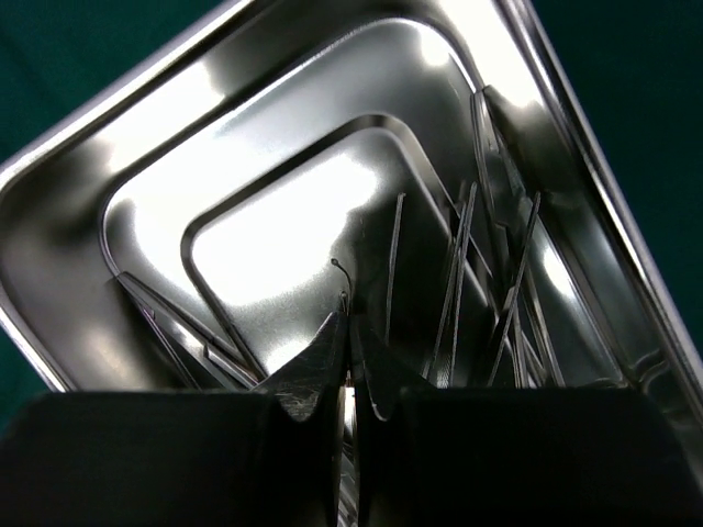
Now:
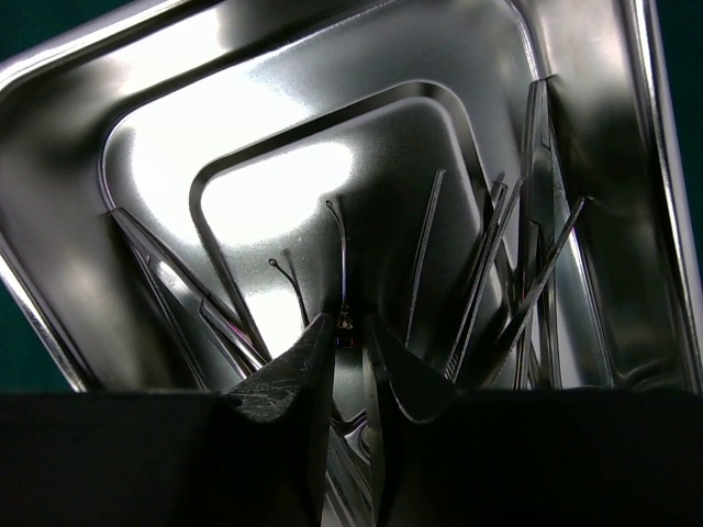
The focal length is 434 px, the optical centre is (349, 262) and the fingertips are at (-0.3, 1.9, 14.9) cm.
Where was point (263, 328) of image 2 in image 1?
[264, 364]
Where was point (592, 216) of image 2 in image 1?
[558, 210]
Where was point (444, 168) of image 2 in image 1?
[403, 191]
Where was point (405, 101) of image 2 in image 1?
[358, 134]
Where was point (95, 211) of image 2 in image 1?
[101, 279]
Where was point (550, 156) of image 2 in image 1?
[502, 160]
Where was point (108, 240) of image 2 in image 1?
[116, 304]
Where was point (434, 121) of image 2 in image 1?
[387, 147]
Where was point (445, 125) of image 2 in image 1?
[398, 149]
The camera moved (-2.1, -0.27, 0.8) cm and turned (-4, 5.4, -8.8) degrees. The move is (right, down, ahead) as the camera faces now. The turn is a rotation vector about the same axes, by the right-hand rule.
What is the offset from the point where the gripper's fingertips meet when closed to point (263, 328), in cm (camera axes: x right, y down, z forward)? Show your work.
Same point in image 1: (264, 364)
Lens distortion: small
Without the rotation = (264, 364) rotated by (4, -5.4, 8.8) degrees = (210, 317)
Shift in x = 210 - 263 = -53 px
Pixels from centre = 210 - 349 = -139 px
Depth = (focal length * move right - pixels from centre * move ahead) / shift = (434 * (-2.1) - (-139) * 0.8) / (-53) = (-911.4 - (-111.2)) / (-53) = -800.2 / (-53) = 15.1 cm
Right of the camera = (x - centre x) * depth / focal length = (263 - 349) * 15.1 / 434 = -3.0 cm
Down from the camera = (y - centre y) * depth / focal length = (328 - 262) * 15.1 / 434 = 2.3 cm
Offset = (right, down, depth) - fingertips = (-3.0, 2.3, 15.1) - (-0.3, 1.9, 14.9) = (-2.7, 0.4, 0.2) cm
Between the fingers? maybe
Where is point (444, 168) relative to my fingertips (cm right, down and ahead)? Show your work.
Same point in image 1: (403, 191)
Lens distortion: small
Without the rotation = (403, 191) rotated by (4, -5.4, 8.8) degrees = (375, 166)
Shift in x = 375 - 444 = -69 px
Pixels from centre = 375 - 349 = 26 px
Depth = (focal length * move right - pixels from centre * move ahead) / shift = (434 * (-2.1) - 26 * 0.8) / (-69) = (-911.4 - 20.8) / (-69) = -932.2 / (-69) = 13.5 cm
Right of the camera = (x - centre x) * depth / focal length = (444 - 349) * 13.5 / 434 = 3.0 cm
Down from the camera = (y - centre y) * depth / focal length = (168 - 262) * 13.5 / 434 = -2.9 cm
Offset = (right, down, depth) - fingertips = (3.0, -2.9, 13.5) - (-0.3, 1.9, 14.9) = (3.3, -4.8, -1.4) cm
Between the fingers? no
